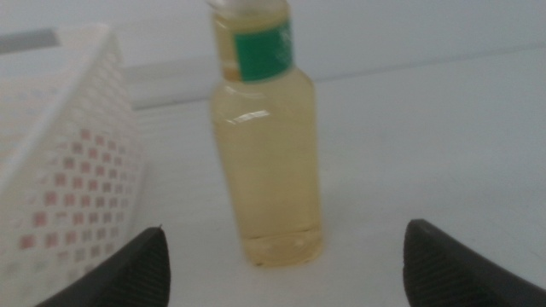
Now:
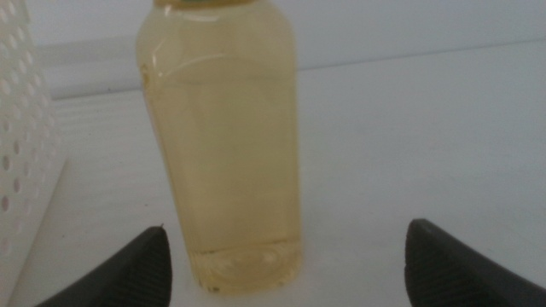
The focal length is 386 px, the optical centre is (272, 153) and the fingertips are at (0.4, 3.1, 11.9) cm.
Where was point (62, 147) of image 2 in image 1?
[142, 152]
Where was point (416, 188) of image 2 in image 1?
[422, 190]
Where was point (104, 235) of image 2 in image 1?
[179, 224]
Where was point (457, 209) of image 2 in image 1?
[452, 208]
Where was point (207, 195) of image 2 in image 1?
[254, 195]
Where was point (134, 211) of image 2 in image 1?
[200, 205]
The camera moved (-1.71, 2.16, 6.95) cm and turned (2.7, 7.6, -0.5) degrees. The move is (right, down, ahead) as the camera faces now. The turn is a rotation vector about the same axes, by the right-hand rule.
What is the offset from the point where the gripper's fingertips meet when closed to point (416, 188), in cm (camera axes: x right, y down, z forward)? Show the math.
Match in image 1: (422, 190)
Lens distortion: small
Without the rotation = (422, 190) rotated by (-2.7, -7.6, 0.5) degrees = (366, 208)
Disparity in x = 366 − 416 = -50 px
Pixels from centre = 366 − 272 = 94 px
Depth = (focal length × move right − pixels from centre × move ahead) ÷ disparity = (386 × (-1.71) − 94 × 6.95) ÷ (-50) = (-660.06 − 653.3) ÷ (-50) = -1313.36 ÷ (-50) = 26.3 cm
Right of the camera = (x − centre x) × depth ÷ focal length = (416 − 272) × 26.3 ÷ 386 = 9.8 cm
Down from the camera = (y − centre y) × depth ÷ focal length = (188 − 153) × 26.3 ÷ 386 = 2.4 cm
From the fingertips = (right, down, depth) − fingertips = (9.8, 2.4, 26.3) − (0.4, 3.1, 11.9) = (9.4, -0.7, 14.4) cm
Between the fingers? no
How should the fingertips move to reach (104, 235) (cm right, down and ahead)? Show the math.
Match in image 1: (179, 224)
Lens distortion: small
Without the rotation = (179, 224) rotated by (-2.7, -7.6, 0.5) degrees = (121, 245)
Disparity in x = 121 − 104 = 17 px
Pixels from centre = 121 − 272 = -151 px
Depth = (focal length × move right − pixels from centre × move ahead) ÷ disparity = (386 × (-1.71) − (-151) × 6.95) ÷ 17 = (-660.06 − (-1049.45)) ÷ 17 = 389.39 ÷ 17 = 22.9 cm
Right of the camera = (x − centre x) × depth ÷ focal length = (104 − 272) × 22.9 ÷ 386 = -10.0 cm
Down from the camera = (y − centre y) × depth ÷ focal length = (235 − 153) × 22.9 ÷ 386 = 4.9 cm
From the fingertips = (right, down, depth) − fingertips = (-10.0, 4.9, 22.9) − (0.4, 3.1, 11.9) = (-10.4, 1.8, 11.0) cm
Between the fingers? no
